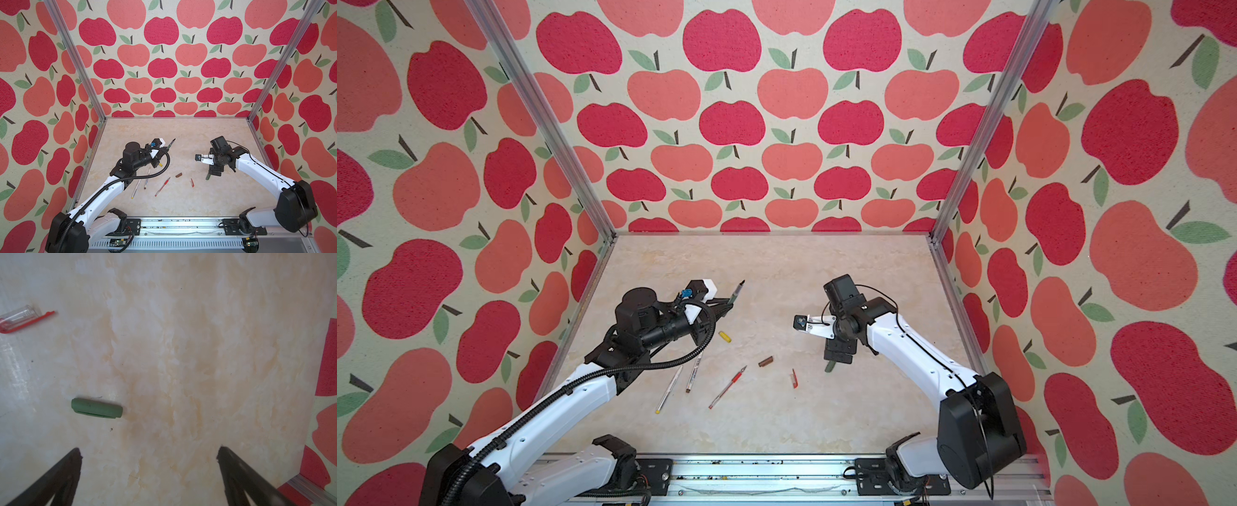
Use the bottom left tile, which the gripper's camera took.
**Question:** Please estimate how far the dark green cap at (96, 408) lies ahead of the gripper tips along its pointing axis.
1) 2.7 inches
2) 1.4 inches
**Answer:** 1

**Question:** My fingers vs the dark green cap at (96, 408): how far apart, left to right?
1) left by 2.4 inches
2) right by 2.4 inches
**Answer:** 1

